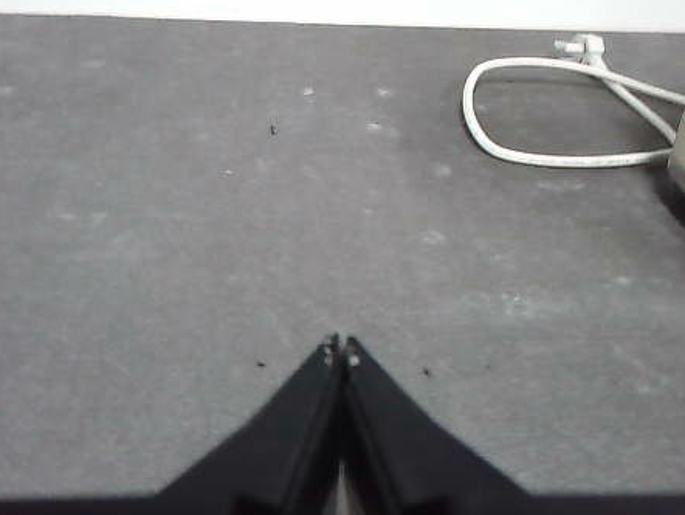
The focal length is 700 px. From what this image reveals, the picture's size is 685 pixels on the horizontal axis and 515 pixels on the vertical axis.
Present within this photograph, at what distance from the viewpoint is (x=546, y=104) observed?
0.579 metres

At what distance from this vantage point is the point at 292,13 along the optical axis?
739 millimetres

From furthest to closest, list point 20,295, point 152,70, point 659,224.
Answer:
point 152,70 → point 659,224 → point 20,295

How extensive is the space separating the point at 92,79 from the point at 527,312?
411mm

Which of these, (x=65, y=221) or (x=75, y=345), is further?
(x=65, y=221)

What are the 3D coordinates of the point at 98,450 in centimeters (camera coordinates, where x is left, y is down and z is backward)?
(9.1, 7.2, -26.9)

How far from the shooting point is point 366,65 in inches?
25.12

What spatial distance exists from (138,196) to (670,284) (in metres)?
0.303

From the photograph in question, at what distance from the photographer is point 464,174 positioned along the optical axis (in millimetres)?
467

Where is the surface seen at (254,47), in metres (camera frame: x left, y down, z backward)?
(0.084, -0.202, -0.665)

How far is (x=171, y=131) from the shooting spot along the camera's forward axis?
49.9cm

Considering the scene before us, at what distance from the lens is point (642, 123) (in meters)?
0.556

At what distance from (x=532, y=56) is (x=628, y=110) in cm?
14.2

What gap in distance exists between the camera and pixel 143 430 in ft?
0.910

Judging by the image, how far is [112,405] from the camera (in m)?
0.286

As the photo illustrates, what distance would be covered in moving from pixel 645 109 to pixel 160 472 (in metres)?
0.481

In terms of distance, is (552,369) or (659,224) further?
(659,224)

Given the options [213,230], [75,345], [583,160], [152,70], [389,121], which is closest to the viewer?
[75,345]

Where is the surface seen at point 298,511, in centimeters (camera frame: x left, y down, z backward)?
(0.5, 3.0, -8.5)

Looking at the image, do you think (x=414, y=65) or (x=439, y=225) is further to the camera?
(x=414, y=65)

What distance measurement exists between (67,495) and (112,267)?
0.136m

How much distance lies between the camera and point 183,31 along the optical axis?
69.1 centimetres

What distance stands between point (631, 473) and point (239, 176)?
0.931 feet
